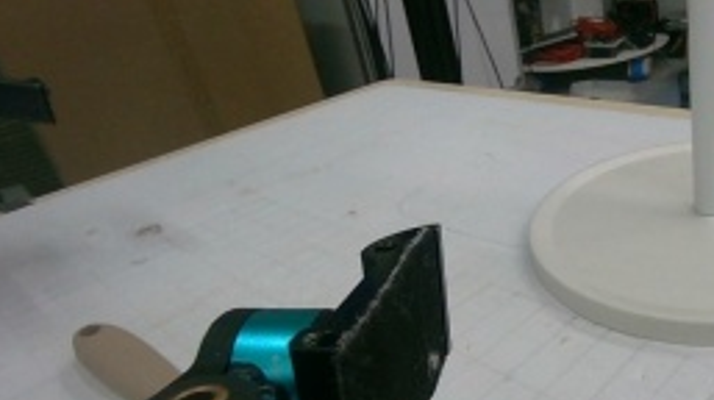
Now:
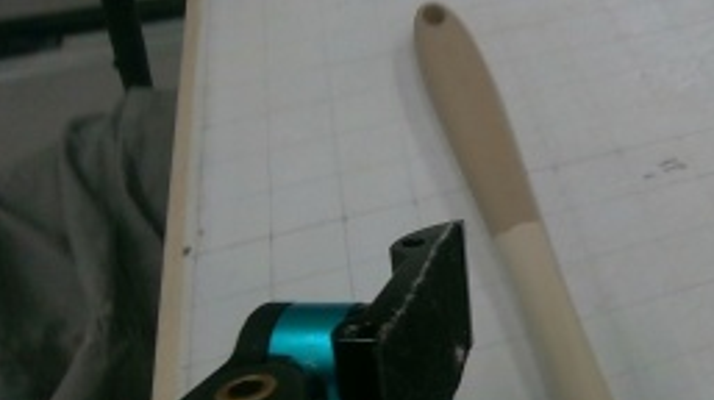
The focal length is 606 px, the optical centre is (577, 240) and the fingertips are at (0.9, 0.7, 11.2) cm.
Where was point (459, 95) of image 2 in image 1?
[126, 362]
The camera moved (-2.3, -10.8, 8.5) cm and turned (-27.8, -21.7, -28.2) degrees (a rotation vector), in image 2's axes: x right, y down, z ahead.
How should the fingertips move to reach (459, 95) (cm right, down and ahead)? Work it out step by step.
Same point in image 1: (126, 362)
Lens distortion: small
Corrected for the turn = (126, 362) rotated by (27.8, 21.7, 28.2) degrees = (452, -85)
Parallax in y = -85 − 95 = -180 px
Pixels from centre = -85 − 240 = -325 px
Depth = (focal length × move down − pixels from centre × move ahead) / parallax = (606 × (-10.8) − (-325) × 8.5) / (-180) = (-6544.8 − (-2762.5)) / (-180) = -3782.3 / (-180) = 21.0 cm
Right of the camera = (x − centre x) × depth / focal length = (459 − 577) × 21.0 / 606 = -4.1 cm
Down from the camera = (y − centre y) × depth / focal length = (95 − 240) × 21.0 / 606 = -5.0 cm
Offset = (right, down, depth) − fingertips = (-4.1, -5.0, 21.0) − (0.9, 0.7, 11.2) = (-5.0, -5.7, 9.8) cm
Would closing now pinch that exact spot? no
